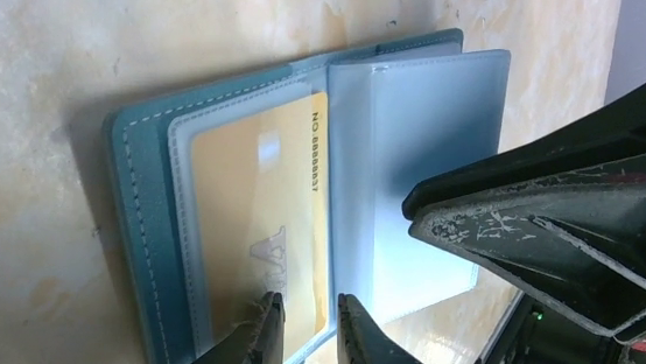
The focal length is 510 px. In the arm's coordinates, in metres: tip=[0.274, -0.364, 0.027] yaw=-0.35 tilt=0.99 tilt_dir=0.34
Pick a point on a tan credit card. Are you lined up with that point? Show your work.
Tan credit card: at (253, 155)
Where the gripper would land if lowered vertically: (281, 295)
Gap right in the picture ≈ -0.014 m
Gap up in the picture ≈ 0.044 m
Picture right, in the arm's axes = (cos(yaw), sin(yaw)) = (cos(-0.35), sin(-0.35)) = (0.939, -0.343)
Picture up, in the arm's axes = (-sin(yaw), cos(yaw)) = (0.343, 0.939)
Move = gap right × picture right + gap up × picture up = -0.014 × (0.939, -0.343) + 0.044 × (0.343, 0.939) = (0.002, 0.046) m
Goal = tip + move = (0.274, -0.364) + (0.002, 0.046) = (0.276, -0.318) m
Distance to move = √(0.002² + 0.046²) = 0.046 m
Lined up (within 0.02 m)? 0.046 ≥ 0.02, so no
